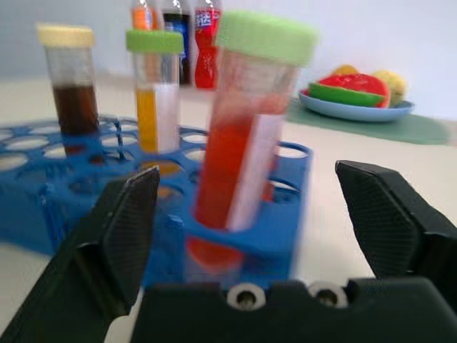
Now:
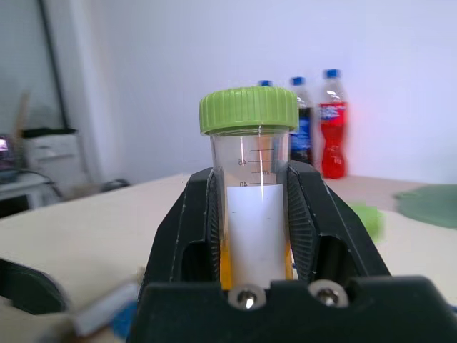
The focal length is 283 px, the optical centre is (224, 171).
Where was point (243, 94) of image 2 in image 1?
moved
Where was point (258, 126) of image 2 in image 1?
moved
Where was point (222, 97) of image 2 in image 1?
moved
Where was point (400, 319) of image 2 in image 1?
on the gripper
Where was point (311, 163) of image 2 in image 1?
[186, 73]
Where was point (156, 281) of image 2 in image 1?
on the gripper
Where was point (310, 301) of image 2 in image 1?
on the gripper
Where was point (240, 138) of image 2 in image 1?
moved
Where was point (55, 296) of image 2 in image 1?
out of view
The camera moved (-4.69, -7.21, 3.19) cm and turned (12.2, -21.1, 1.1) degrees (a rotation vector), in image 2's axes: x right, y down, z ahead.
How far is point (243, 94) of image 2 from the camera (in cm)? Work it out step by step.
Same point in image 1: it moved, so can't triangulate
Depth by eye: about 8.2 cm
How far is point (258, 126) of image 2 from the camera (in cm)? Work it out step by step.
Same point in image 1: it moved, so can't triangulate
Depth by eye: about 8.4 cm
